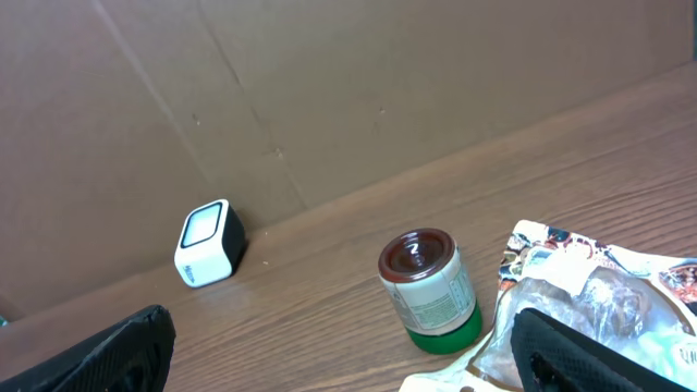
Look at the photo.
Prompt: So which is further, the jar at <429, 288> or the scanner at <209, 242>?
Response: the scanner

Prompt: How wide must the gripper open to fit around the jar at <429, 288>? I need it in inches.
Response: 2.4 in

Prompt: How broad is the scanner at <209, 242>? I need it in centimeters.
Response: 11.7 cm

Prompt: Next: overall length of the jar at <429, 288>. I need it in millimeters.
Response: 100 mm

